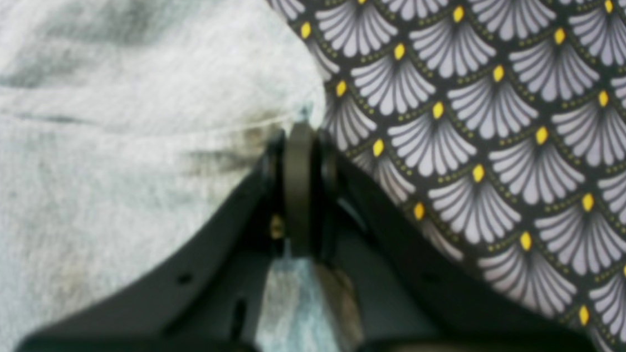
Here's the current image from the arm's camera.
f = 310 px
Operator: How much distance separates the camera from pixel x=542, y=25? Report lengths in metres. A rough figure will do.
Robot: About 0.12 metres.
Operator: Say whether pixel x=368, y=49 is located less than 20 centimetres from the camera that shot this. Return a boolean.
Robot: true
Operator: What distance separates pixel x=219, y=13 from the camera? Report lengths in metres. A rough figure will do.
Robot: The depth is 0.13 metres.
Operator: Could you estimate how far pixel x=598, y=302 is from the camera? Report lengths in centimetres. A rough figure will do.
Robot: Estimated at 11 centimetres.
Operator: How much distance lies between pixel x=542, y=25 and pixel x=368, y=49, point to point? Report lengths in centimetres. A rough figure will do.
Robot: Straight line: 7 centimetres.
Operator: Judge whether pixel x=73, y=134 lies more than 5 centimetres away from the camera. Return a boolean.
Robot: true
